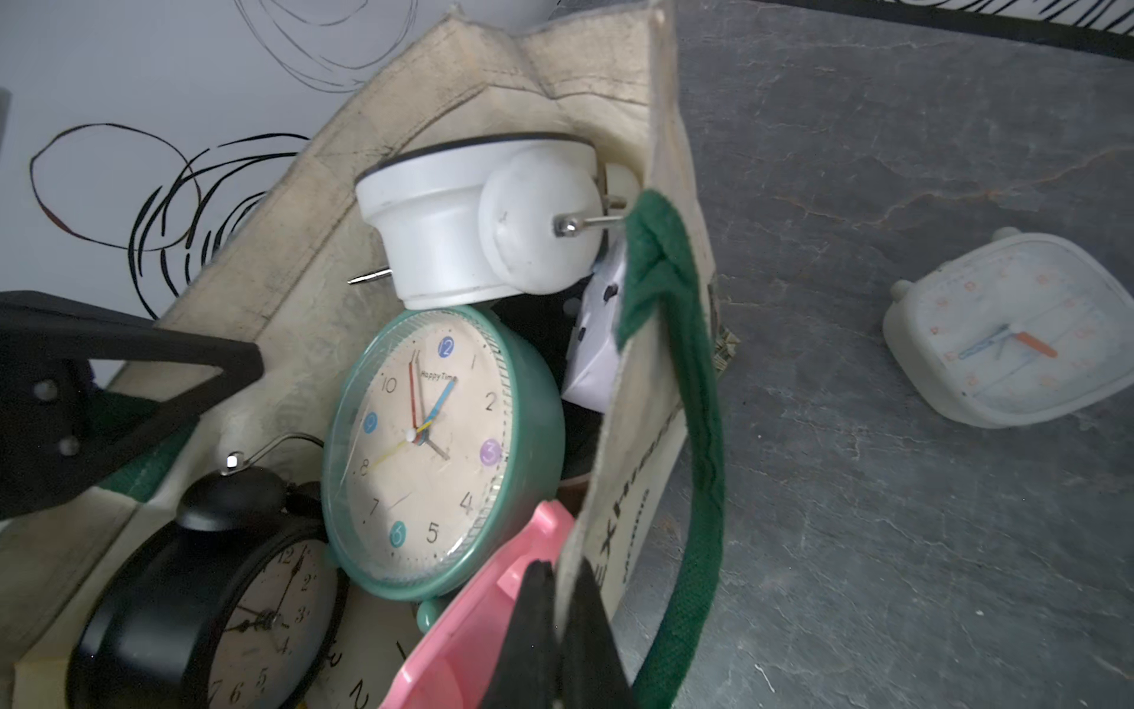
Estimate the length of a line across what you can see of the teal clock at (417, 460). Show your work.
Real size ≈ 12.7 cm
Opposite edges: (331, 545), (534, 348)
Apparent size = √((534 − 331)² + (545 − 348)²) = 283 px
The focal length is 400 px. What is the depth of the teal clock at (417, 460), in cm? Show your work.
Depth = focal length × real size ÷ apparent size = 400 × 12.7 ÷ 283 = 18.0 cm
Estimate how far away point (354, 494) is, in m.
0.198
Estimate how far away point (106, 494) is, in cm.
16.5
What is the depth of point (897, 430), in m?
0.261
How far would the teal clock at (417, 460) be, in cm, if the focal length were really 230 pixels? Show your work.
Depth = focal length × real size ÷ apparent size = 230 × 12.7 ÷ 283 = 10.3 cm
